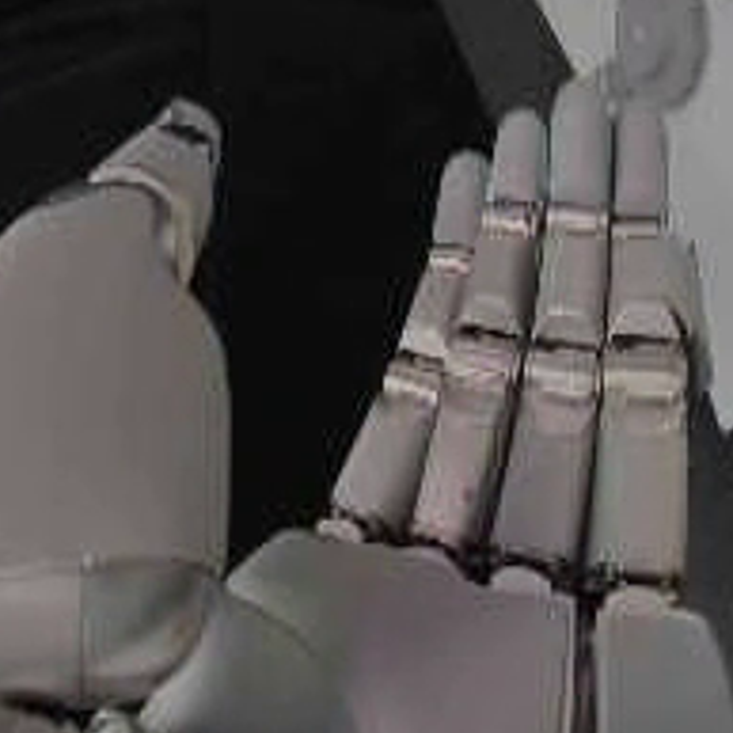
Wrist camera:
**Question:** Which one's nearer, the point at (347, 77) or the point at (712, 286)?
**Answer:** the point at (712, 286)

**Question:** Which one's nearer, the point at (252, 176) or the point at (723, 150)?
**Answer:** the point at (723, 150)

**Question:** Report the depth value at the point at (336, 24). (in centimeters)
**Answer:** 108.6 cm

**Question:** How far from the point at (252, 176) is the point at (13, 43) in centimeters?
**Answer:** 88.3 cm

**Question:** If I'm looking through this camera, how far away is the point at (13, 43) in centimeters?
**Answer:** 110.0 cm

**Question:** Estimate the distance between the camera and the point at (279, 150). (in centimeters)
**Answer:** 97.9 cm

**Question:** Straight-line distance, the point at (279, 150) to the point at (347, 77) in centimeters?
**Answer:** 21.1 cm

